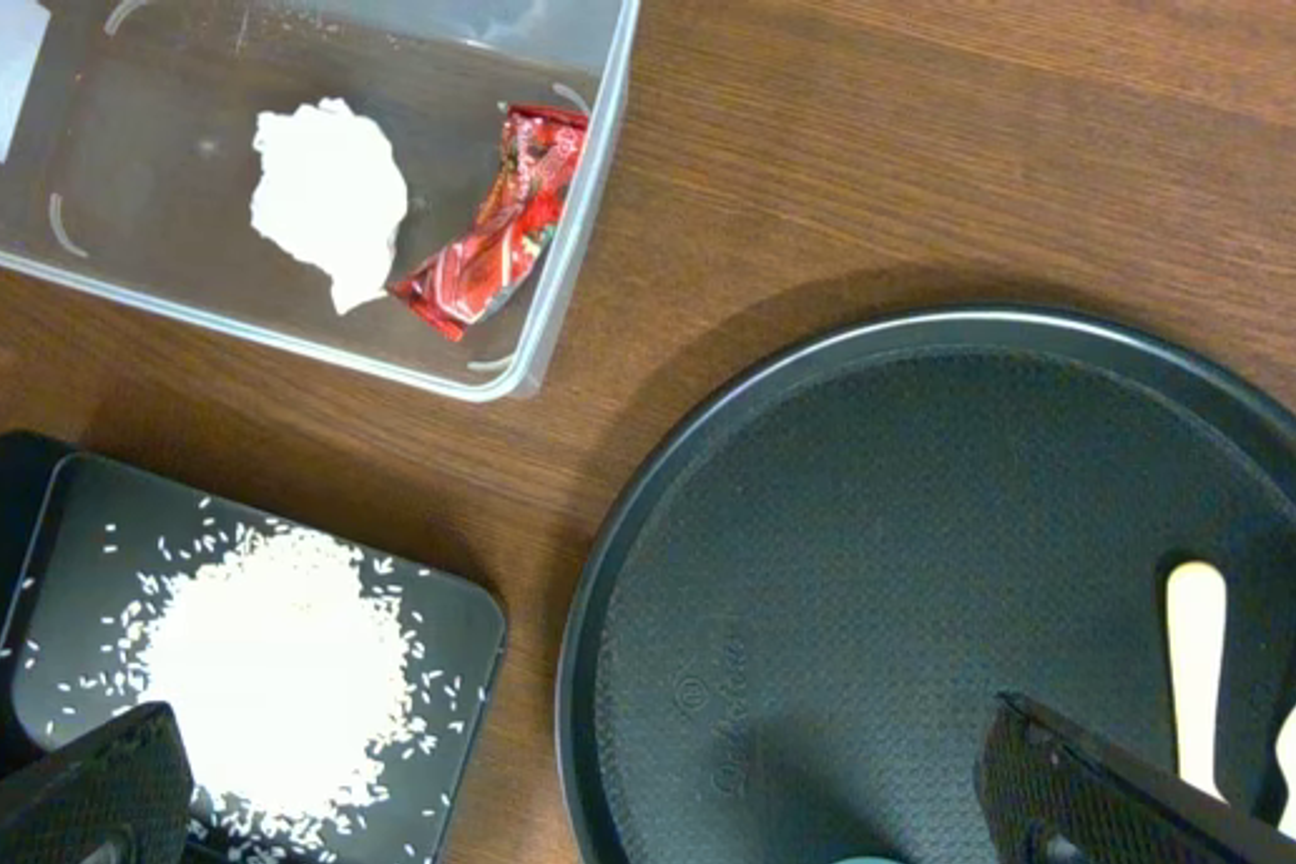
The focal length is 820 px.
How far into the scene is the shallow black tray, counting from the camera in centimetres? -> Around 40.7 centimeters
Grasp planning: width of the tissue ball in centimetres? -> Around 7.5 centimeters
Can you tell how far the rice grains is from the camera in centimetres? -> Around 40.1 centimeters
